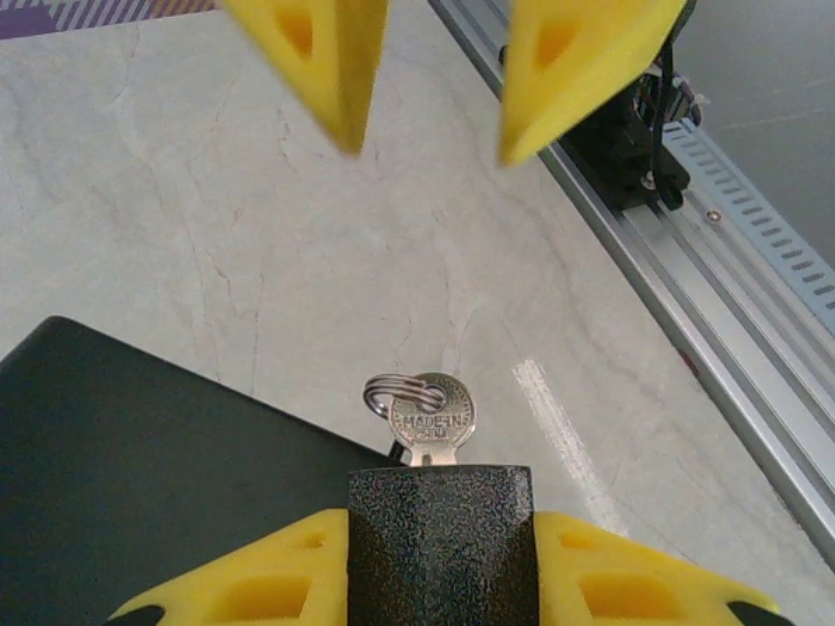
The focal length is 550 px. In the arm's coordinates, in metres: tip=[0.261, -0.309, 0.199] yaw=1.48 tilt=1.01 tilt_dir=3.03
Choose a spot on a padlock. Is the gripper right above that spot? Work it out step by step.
Padlock: at (443, 559)
Going straight down, the gripper lands at: (445, 545)
Offset right in the image ≈ -0.001 m
Offset up in the image ≈ -0.004 m
Image right, in the arm's axes = (cos(yaw), sin(yaw)) = (cos(1.48), sin(1.48)) = (0.091, 0.996)
Image up, in the arm's axes = (-sin(yaw), cos(yaw)) = (-0.996, 0.091)
Move = offset right * image right + offset up * image up = -0.001 * (0.091, 0.996) + (-0.004) * (-0.996, 0.091) = (0.004, -0.001) m
Target = tip + move = (0.261, -0.309) + (0.004, -0.001) = (0.265, -0.310) m
Distance to move = sqrt(0.004^2 + (-0.001)^2) = 0.004 m
Lined up (within 0.02 m)? 0.004 < 0.02, so yes
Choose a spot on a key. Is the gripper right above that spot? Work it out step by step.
Key: at (435, 416)
Going straight down, the gripper lands at: (445, 545)
Offset right in the image ≈ -0.001 m
Offset up in the image ≈ 0.023 m
Image right, in the arm's axes = (cos(yaw), sin(yaw)) = (cos(1.48), sin(1.48)) = (0.091, 0.996)
Image up, in the arm's axes = (-sin(yaw), cos(yaw)) = (-0.996, 0.091)
Move = offset right * image right + offset up * image up = -0.001 * (0.091, 0.996) + 0.023 * (-0.996, 0.091) = (-0.023, 0.001) m
Target = tip + move = (0.261, -0.309) + (-0.023, 0.001) = (0.238, -0.308) m
Distance to move = sqrt((-0.023)^2 + 0.001^2) = 0.023 m
Lined up (within 0.02 m)? 0.023 >= 0.02, so no
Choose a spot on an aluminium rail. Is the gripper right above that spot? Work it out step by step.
Aluminium rail: at (729, 308)
Going straight down, the gripper lands at: (445, 545)
Offset right in the image ≈ 0.194 m
Offset up in the image ≈ 0.183 m
Image right, in the arm's axes = (cos(yaw), sin(yaw)) = (cos(1.48), sin(1.48)) = (0.091, 0.996)
Image up, in the arm's axes = (-sin(yaw), cos(yaw)) = (-0.996, 0.091)
Move = offset right * image right + offset up * image up = 0.194 * (0.091, 0.996) + 0.183 * (-0.996, 0.091) = (-0.165, 0.210) m
Target = tip + move = (0.261, -0.309) + (-0.165, 0.210) = (0.096, -0.099) m
Distance to move = sqrt((-0.165)^2 + 0.210^2) = 0.267 m
Lined up (within 0.02 m)? 0.267 >= 0.02, so no
